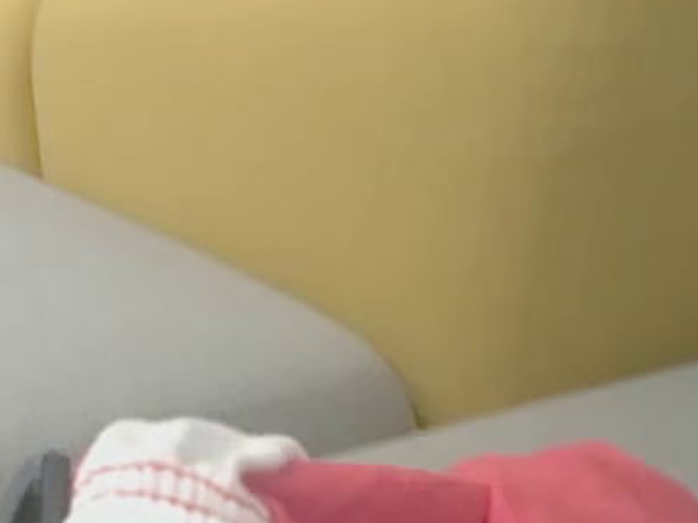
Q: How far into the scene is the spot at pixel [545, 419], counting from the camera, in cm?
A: approximately 52.3 centimetres
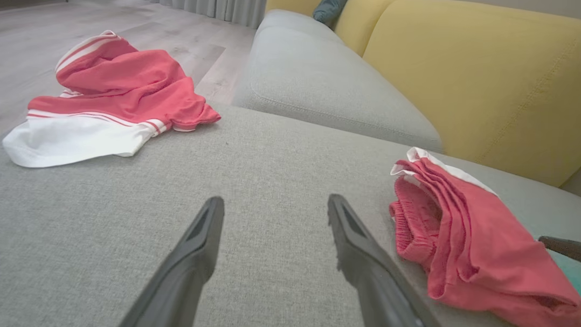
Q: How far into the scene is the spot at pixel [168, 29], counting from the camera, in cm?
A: approximately 228.9 centimetres
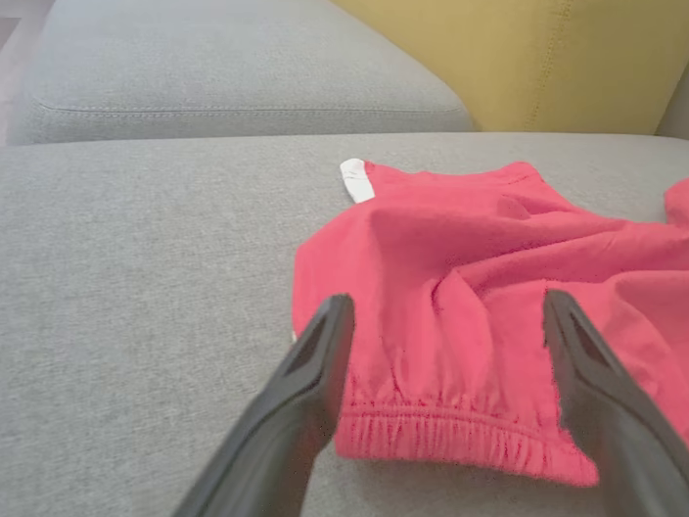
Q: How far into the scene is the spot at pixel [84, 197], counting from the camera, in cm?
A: approximately 30.9 centimetres
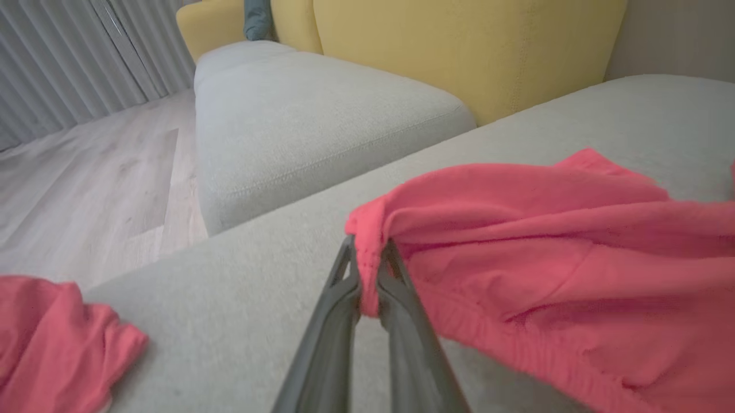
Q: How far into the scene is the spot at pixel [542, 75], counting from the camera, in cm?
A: approximately 52.1 centimetres
